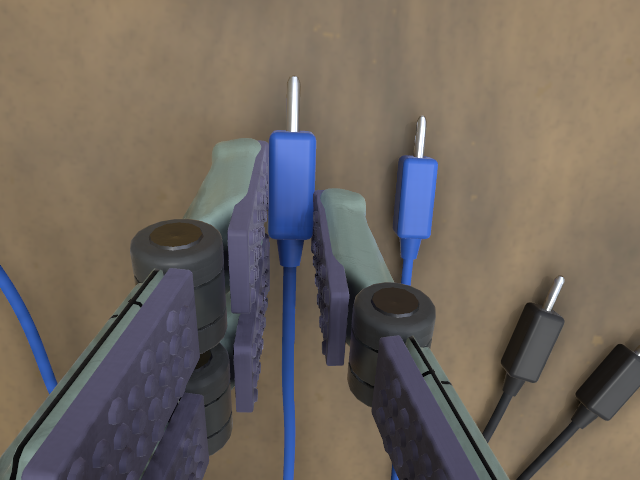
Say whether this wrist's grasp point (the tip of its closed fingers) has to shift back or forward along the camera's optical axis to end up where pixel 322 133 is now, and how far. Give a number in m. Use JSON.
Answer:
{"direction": "forward", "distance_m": 0.059}

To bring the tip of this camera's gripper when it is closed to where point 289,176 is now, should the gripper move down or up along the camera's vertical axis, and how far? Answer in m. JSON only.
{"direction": "up", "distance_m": 0.019}

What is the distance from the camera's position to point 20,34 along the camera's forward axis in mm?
179

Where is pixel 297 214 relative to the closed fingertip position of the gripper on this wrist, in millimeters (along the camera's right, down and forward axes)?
(1, -9, 9)

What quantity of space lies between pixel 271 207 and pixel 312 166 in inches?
0.59

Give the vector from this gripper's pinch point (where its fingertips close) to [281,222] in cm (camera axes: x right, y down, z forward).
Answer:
(-0.3, -0.7, 1.0)

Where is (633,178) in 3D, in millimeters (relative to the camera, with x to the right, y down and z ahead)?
(115, -23, 201)

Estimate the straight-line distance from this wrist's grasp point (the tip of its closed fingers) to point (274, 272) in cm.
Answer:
7.2

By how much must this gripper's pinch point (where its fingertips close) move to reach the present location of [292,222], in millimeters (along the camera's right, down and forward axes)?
(0, -7, 10)

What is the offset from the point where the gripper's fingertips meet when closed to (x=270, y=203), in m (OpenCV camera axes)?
(-0.006, -0.012, 0.009)

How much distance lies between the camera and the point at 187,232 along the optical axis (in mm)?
91

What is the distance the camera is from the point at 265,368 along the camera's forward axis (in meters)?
0.21

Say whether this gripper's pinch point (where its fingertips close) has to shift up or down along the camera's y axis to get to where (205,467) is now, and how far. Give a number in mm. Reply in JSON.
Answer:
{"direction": "down", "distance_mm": 40}

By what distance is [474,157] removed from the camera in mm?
196

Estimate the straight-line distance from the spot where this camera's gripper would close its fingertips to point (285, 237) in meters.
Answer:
0.01

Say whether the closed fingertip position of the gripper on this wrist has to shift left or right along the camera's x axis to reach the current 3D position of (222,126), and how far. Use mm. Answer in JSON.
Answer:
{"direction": "left", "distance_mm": 26}

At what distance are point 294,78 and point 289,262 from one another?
0.157 ft

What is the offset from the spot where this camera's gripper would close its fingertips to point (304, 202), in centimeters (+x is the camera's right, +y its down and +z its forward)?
(0.3, -1.2, 0.9)

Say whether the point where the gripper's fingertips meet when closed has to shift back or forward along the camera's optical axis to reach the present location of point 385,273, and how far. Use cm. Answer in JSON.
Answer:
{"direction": "back", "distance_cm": 1.9}
